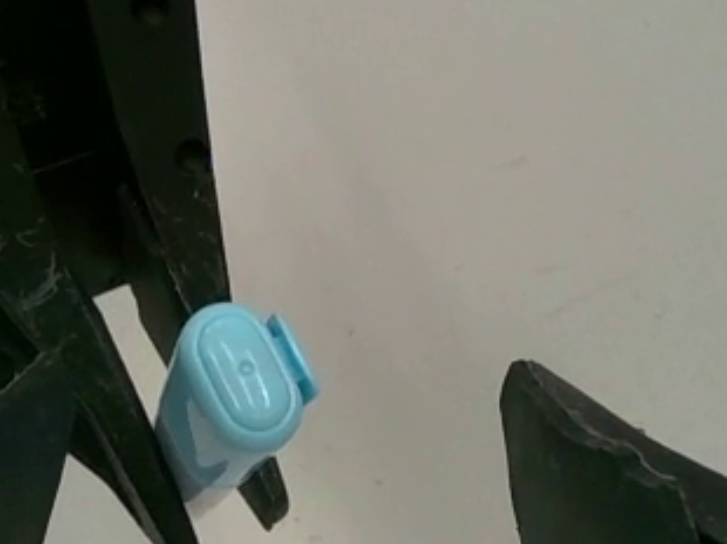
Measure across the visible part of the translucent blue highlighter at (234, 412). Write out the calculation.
Physical size ≈ 2.1 cm
Opposite edges: (177, 345), (271, 456)
Apparent size = √((271 − 177)² + (456 − 345)²) = 145 px
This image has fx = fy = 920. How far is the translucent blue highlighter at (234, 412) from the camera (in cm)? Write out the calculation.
Depth = focal length × physical size ÷ apparent size = 920 × 2.1 ÷ 145 = 13.3 cm
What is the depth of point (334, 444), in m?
0.506
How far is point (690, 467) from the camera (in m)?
0.100
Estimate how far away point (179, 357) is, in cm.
13.7
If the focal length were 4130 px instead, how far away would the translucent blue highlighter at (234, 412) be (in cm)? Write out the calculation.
Depth = focal length × physical size ÷ apparent size = 4130 × 2.1 ÷ 145 = 59.8 cm
